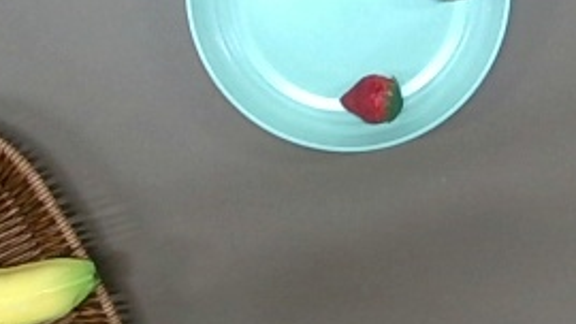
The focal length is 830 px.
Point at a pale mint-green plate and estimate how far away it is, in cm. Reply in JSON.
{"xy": [291, 26], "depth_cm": 52.5}
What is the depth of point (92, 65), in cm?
53.8
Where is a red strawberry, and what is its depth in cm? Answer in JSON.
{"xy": [376, 96], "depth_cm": 51.2}
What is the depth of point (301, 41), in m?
0.53
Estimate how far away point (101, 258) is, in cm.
55.7
